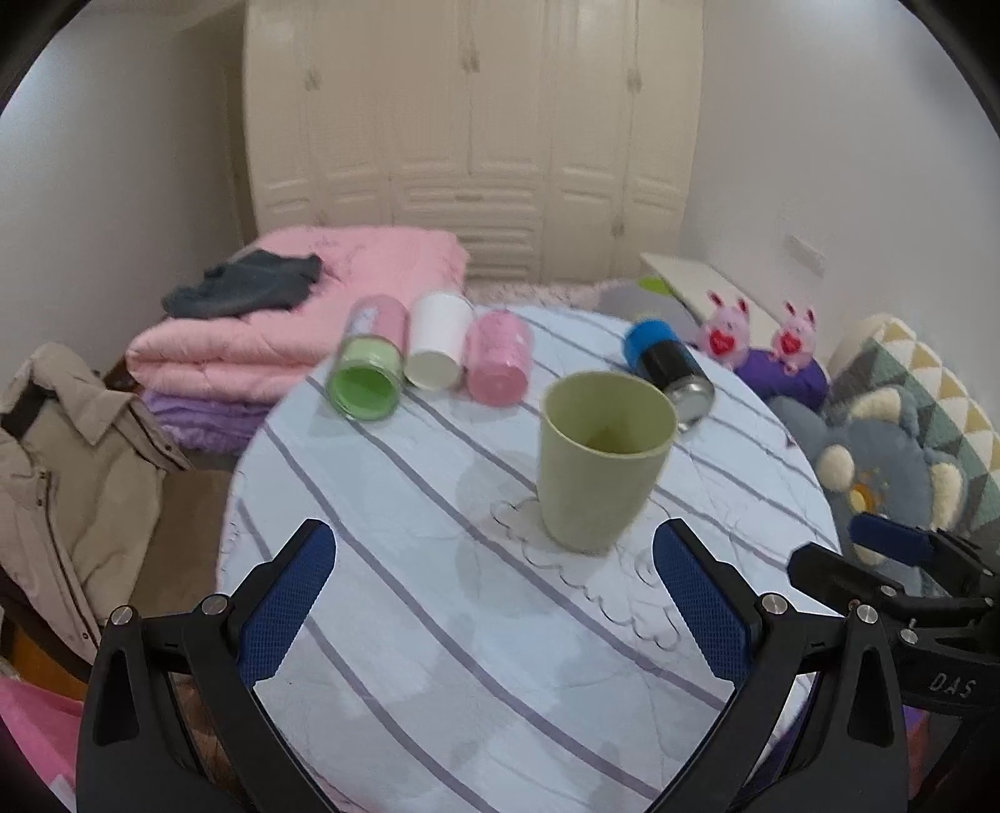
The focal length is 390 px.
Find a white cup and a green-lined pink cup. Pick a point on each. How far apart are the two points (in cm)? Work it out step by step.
White cup: at (438, 351), depth ≈ 33.9 cm
Green-lined pink cup: at (369, 369), depth ≈ 31.9 cm
Offset across the image ≈ 6.0 cm
Depth offset = 33.9 - 31.9 = 2.0 cm
Straight-line distance = √(offset across the image² + depth offset²) = √(6.0² + 2.0²) = 6.3 cm
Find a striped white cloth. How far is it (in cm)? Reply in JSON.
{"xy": [438, 626], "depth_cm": 20.2}
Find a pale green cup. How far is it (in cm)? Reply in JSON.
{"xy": [600, 463], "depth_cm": 18.3}
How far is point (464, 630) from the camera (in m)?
0.201
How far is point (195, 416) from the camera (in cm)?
83.6
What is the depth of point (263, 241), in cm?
127.9
